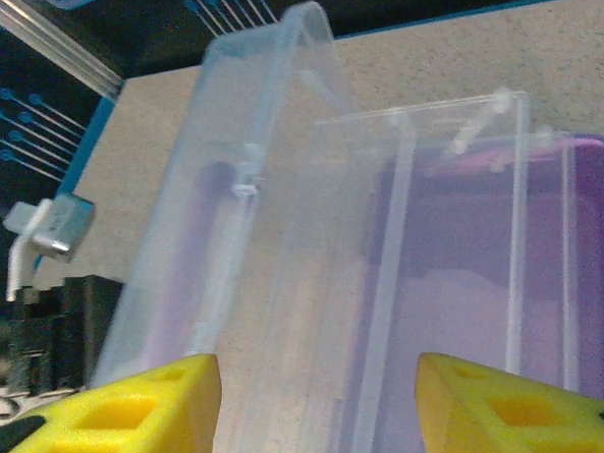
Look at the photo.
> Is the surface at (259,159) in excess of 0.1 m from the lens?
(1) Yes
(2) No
1
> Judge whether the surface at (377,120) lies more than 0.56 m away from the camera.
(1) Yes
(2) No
2
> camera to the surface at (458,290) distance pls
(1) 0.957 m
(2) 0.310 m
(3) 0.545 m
2
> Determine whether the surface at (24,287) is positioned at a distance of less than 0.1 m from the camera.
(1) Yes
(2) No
2
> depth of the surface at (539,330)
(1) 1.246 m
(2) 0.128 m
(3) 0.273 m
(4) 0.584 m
3
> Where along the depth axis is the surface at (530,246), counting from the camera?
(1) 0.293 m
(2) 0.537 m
1
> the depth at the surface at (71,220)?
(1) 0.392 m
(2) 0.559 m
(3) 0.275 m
3
